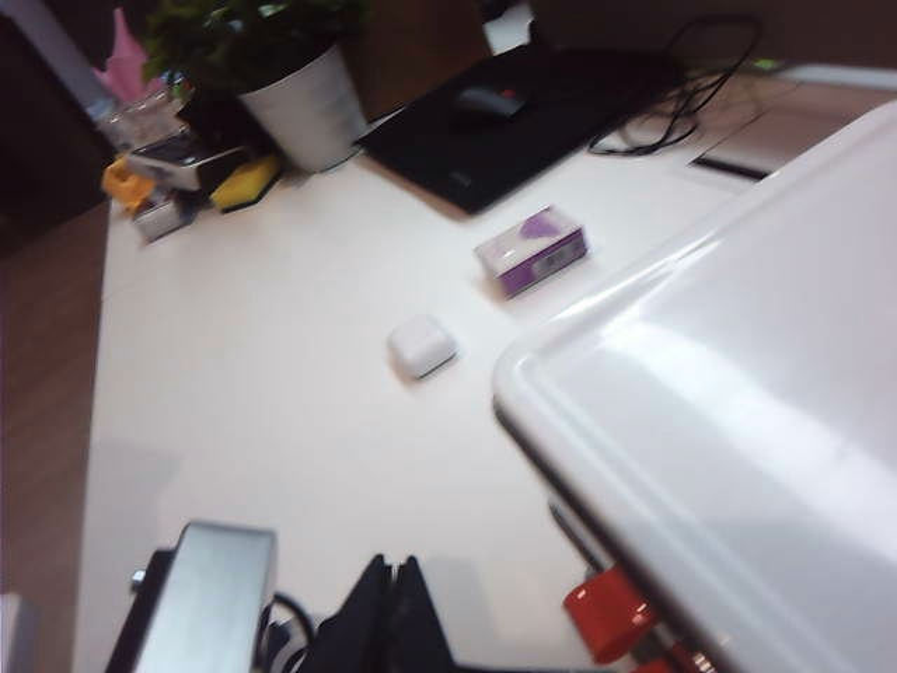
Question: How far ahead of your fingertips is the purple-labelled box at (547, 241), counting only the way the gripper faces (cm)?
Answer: 37.6cm

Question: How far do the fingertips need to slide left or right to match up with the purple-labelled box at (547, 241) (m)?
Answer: 0.068m to the right

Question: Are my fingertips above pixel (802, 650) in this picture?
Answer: yes

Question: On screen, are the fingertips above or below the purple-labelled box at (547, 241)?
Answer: below

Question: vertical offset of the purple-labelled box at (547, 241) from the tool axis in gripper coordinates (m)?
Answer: 0.106m down

